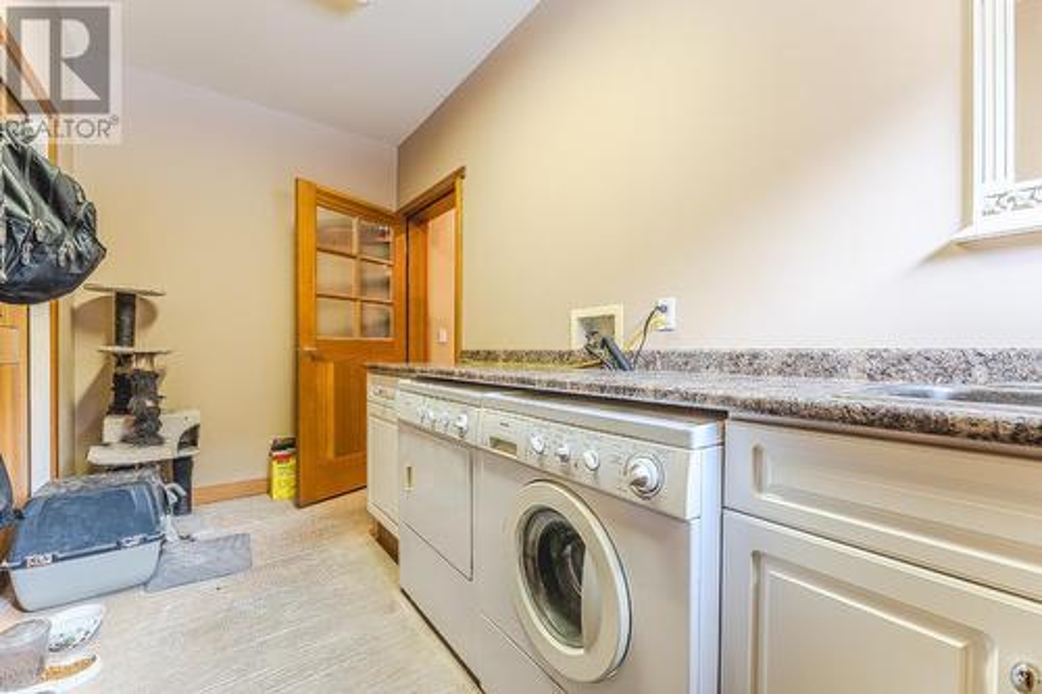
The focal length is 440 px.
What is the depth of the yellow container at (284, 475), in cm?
292.9
